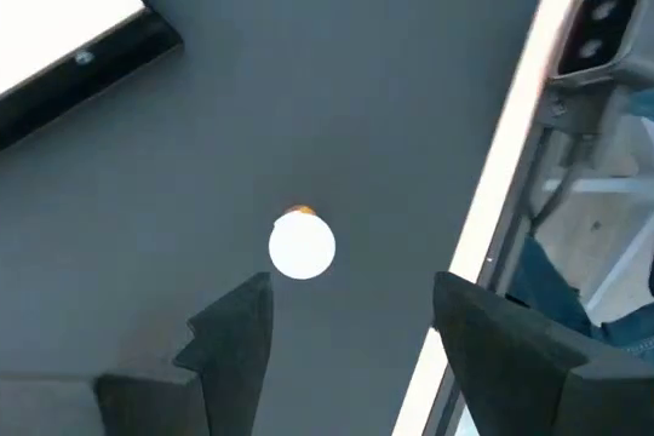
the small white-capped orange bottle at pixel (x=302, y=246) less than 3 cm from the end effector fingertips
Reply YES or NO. NO
